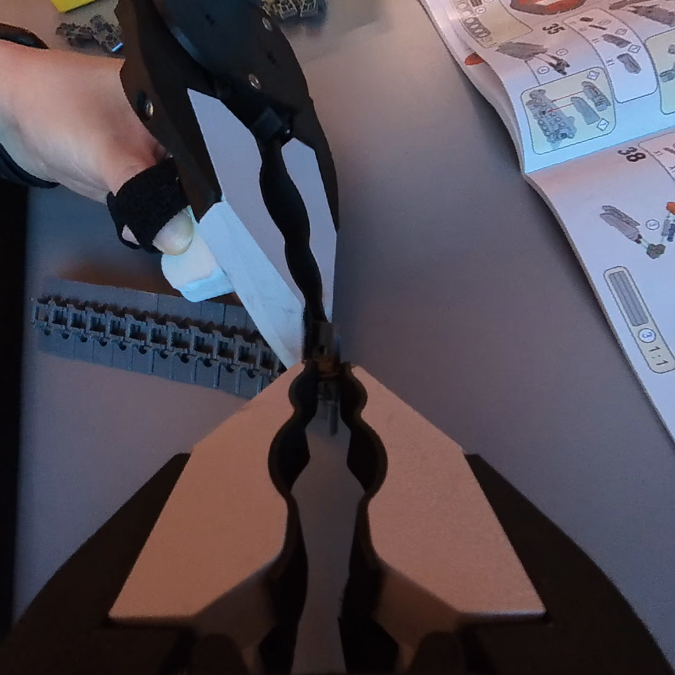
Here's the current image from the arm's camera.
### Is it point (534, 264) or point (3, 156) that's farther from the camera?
point (3, 156)

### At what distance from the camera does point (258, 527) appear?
7.3 centimetres

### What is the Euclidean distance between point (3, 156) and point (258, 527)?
25.6 centimetres

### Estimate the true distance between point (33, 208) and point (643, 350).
34.2 centimetres

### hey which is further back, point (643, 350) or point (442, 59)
point (442, 59)

